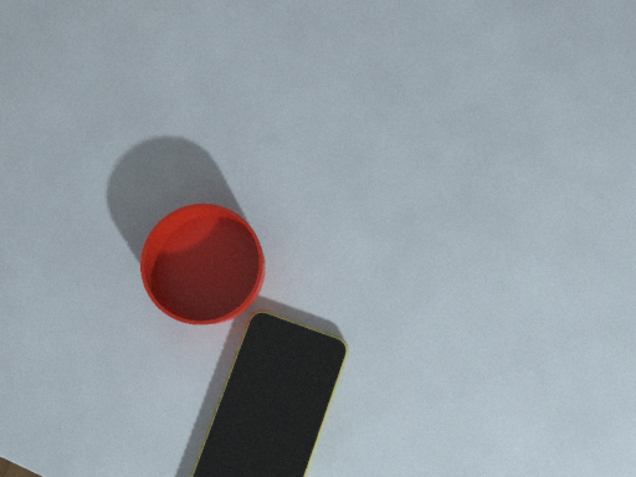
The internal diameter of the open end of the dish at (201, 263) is 7.1cm.
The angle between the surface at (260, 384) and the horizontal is 0 deg.
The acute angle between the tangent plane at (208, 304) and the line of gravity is 90 deg.
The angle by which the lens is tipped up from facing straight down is 8 deg.
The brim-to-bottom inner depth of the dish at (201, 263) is 2.9cm.
